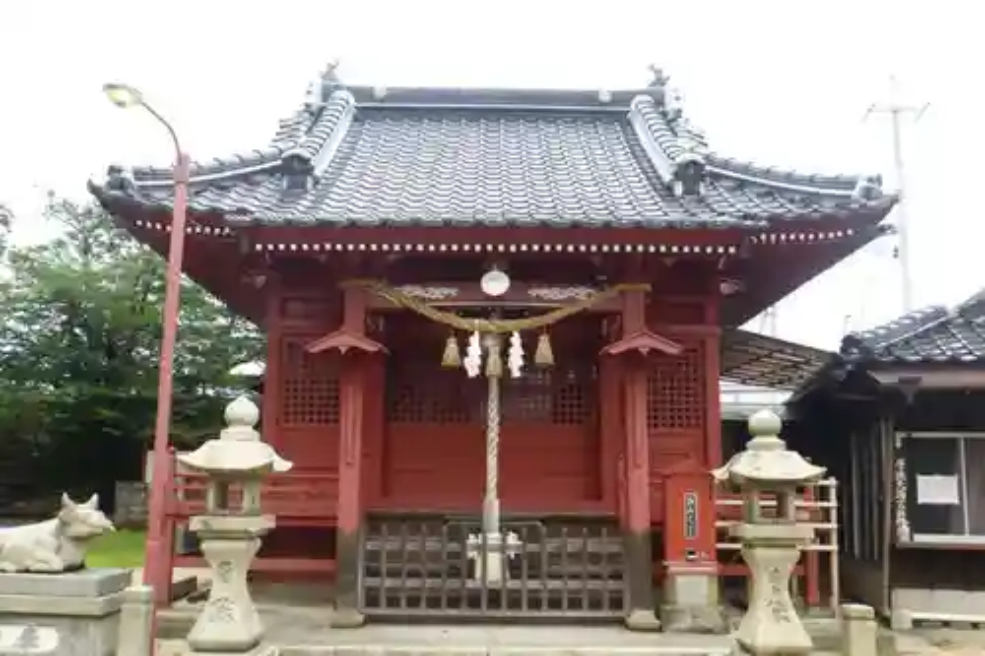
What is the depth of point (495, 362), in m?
10.68
